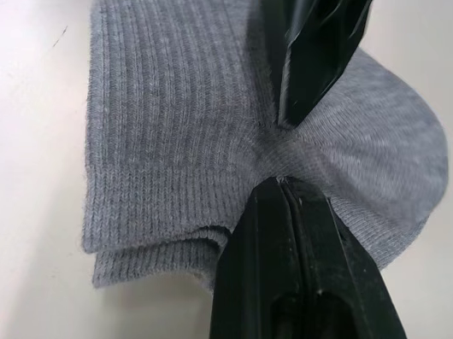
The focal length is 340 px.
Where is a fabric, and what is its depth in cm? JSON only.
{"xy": [184, 135], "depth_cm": 8.8}
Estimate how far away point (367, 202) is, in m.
0.093
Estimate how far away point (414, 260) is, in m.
0.098
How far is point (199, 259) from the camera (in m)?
0.080
